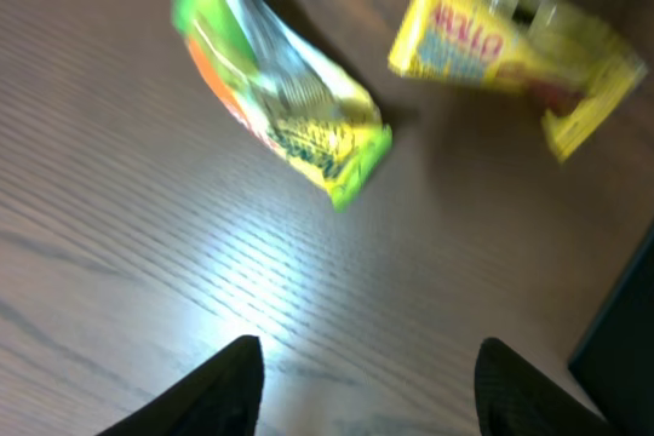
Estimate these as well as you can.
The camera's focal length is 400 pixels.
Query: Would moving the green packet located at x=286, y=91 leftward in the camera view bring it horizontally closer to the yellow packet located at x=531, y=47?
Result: no
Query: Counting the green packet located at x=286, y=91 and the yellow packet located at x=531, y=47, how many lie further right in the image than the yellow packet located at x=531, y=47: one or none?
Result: none
